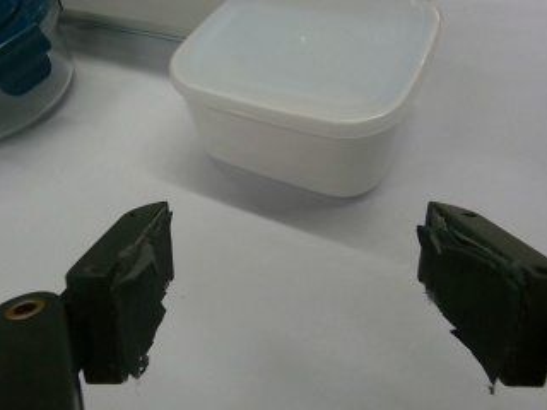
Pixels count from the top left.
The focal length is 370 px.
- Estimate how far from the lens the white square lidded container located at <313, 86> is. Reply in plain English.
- 6.7 in.
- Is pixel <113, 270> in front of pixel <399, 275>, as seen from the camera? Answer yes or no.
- Yes
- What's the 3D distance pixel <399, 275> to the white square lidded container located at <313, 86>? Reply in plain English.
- roughly 3.9 in
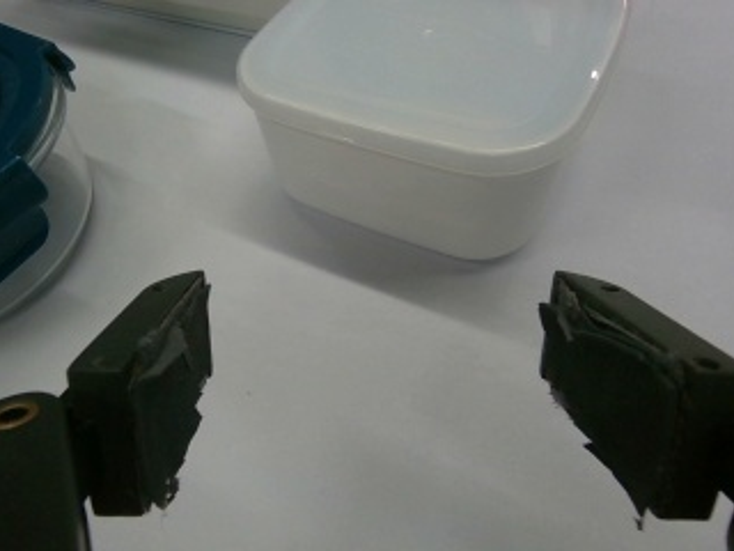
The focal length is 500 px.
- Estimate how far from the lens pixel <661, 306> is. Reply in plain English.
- 7.3 in.
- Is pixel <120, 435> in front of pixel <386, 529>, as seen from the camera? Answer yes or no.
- Yes
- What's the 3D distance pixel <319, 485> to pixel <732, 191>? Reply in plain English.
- roughly 7.9 in
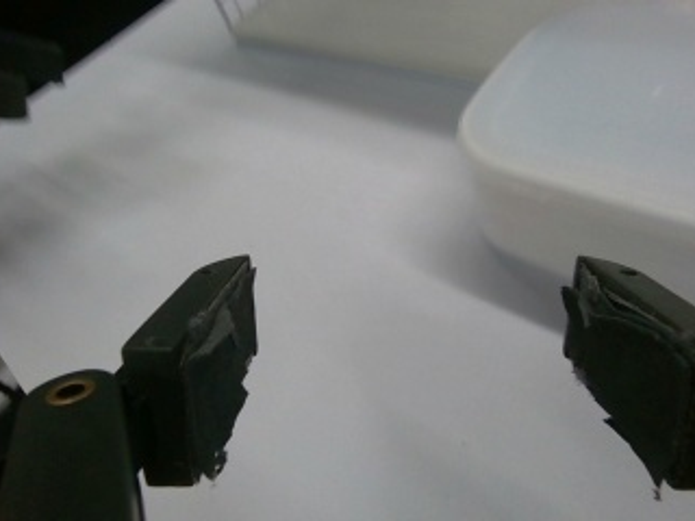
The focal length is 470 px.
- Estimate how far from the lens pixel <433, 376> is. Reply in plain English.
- 7.7 in.
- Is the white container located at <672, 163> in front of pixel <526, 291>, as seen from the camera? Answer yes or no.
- Yes
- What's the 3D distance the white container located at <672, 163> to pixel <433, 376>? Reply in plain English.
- roughly 4.6 in
